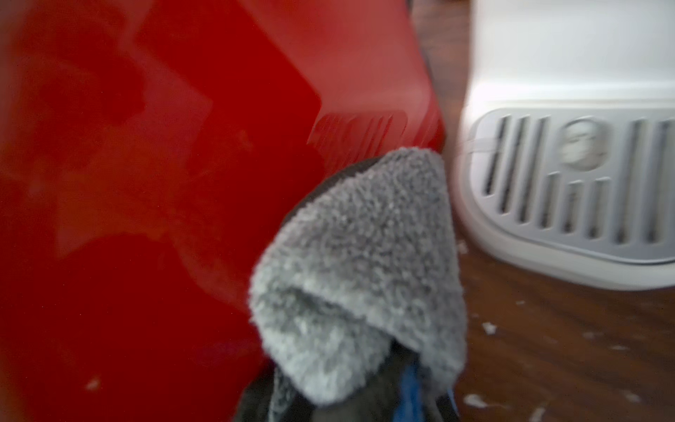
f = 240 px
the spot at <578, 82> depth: 11.6 cm.
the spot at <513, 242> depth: 11.8 cm.
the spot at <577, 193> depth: 11.1 cm.
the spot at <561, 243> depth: 10.8 cm.
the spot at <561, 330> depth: 11.8 cm.
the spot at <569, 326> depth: 11.7 cm.
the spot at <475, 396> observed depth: 12.6 cm.
